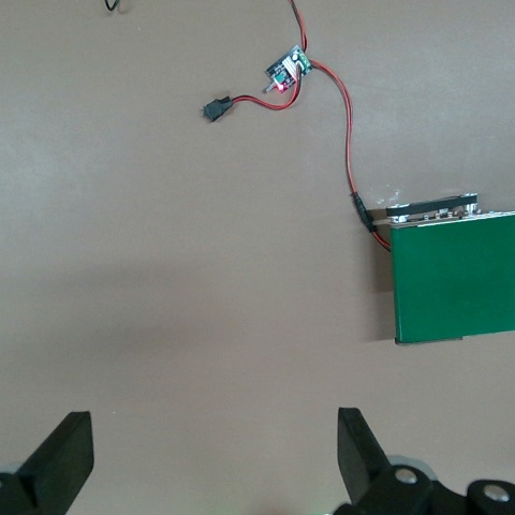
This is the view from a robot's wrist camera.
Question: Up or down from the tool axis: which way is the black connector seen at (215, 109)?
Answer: Up.

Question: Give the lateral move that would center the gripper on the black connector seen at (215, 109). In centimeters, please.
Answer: Left: 2.7 cm.

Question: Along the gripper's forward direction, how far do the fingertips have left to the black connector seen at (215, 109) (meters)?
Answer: Roughly 0.388 m.

